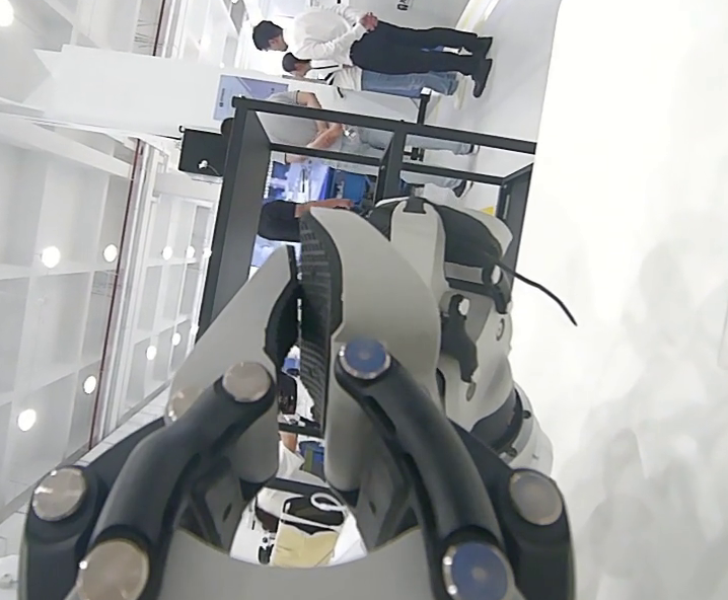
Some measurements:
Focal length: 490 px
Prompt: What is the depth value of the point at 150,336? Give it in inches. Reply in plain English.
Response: From where the picture was taken, the point at 150,336 is about 305.1 in away.

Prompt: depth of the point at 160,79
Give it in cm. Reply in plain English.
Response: The distance from the camera to the point at 160,79 is 407.1 cm.

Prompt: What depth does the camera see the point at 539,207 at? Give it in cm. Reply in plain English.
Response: Relative to the camera, the point at 539,207 sits at a depth of 62.3 cm.

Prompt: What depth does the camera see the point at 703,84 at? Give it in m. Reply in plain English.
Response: Measured from the camera, the point at 703,84 is 0.341 m away.

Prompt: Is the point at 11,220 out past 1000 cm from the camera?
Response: No

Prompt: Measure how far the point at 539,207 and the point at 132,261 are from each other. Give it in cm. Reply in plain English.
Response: The actual distance between the point at 539,207 and the point at 132,261 is close to 734.5 cm.

